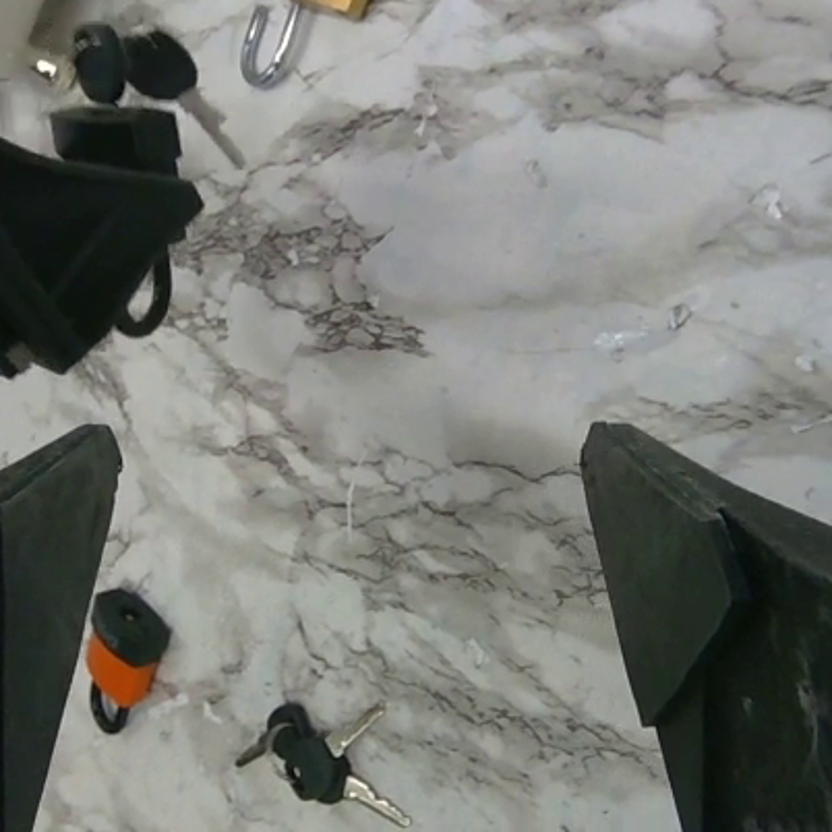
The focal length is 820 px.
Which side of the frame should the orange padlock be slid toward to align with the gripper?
right
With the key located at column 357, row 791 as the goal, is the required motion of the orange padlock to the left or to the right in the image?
right
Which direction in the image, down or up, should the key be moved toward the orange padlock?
up
